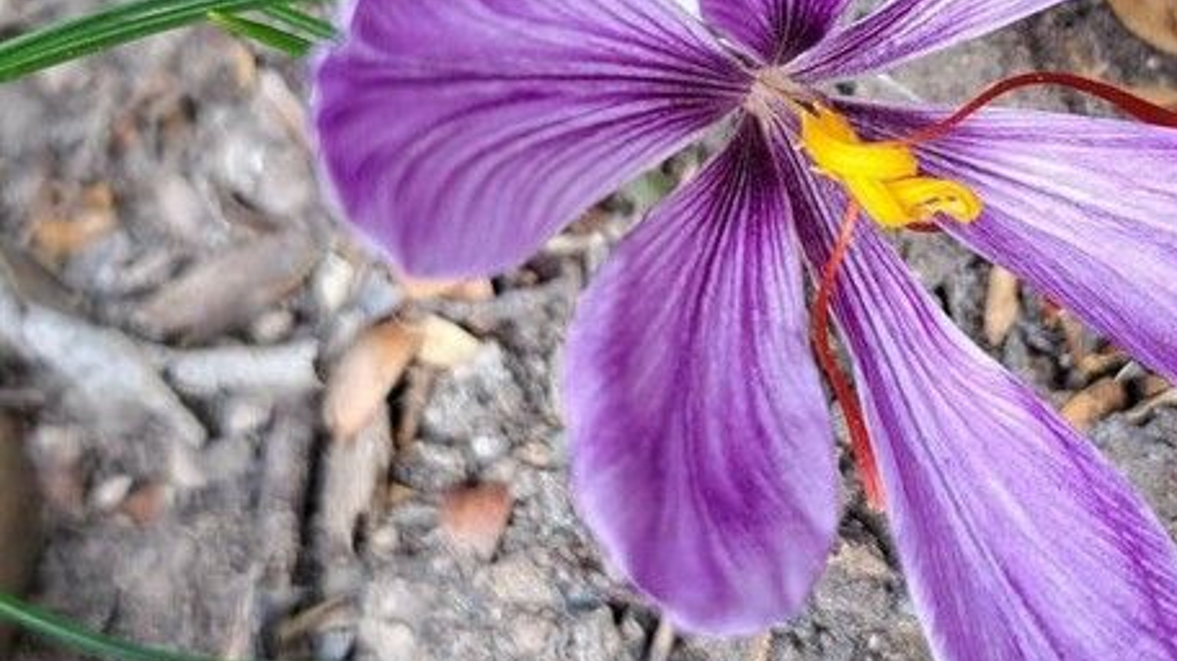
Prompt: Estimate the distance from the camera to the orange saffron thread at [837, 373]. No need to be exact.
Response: Looks like 159 millimeters.

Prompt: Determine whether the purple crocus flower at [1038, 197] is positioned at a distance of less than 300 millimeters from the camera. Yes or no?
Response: yes

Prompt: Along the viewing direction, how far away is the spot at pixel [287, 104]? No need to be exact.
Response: About 225 millimeters.

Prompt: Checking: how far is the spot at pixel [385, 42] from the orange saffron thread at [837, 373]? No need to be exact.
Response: My estimate is 42 millimeters.

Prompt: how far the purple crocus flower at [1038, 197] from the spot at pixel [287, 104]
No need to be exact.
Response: I get 87 millimeters.

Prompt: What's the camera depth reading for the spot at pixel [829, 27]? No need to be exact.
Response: Around 159 millimeters.

